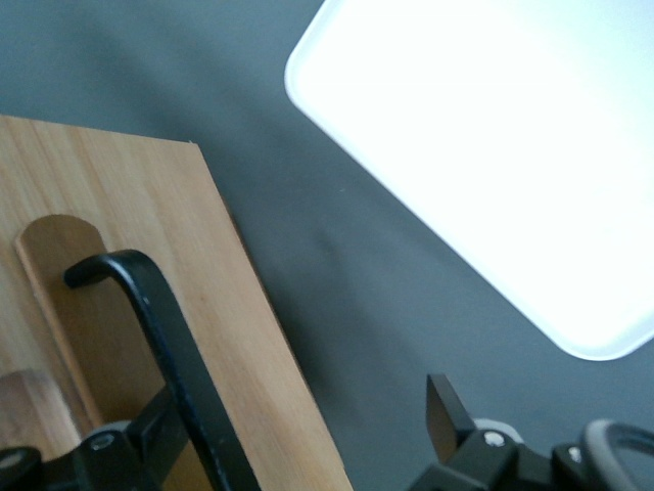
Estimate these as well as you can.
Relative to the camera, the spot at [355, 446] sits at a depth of 42.0 cm.
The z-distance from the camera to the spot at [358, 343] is 39.8 cm.
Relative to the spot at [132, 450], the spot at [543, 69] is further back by 20.4 cm.
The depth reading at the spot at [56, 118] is 49.3 cm.
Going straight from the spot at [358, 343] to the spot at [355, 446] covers 11.9 cm.
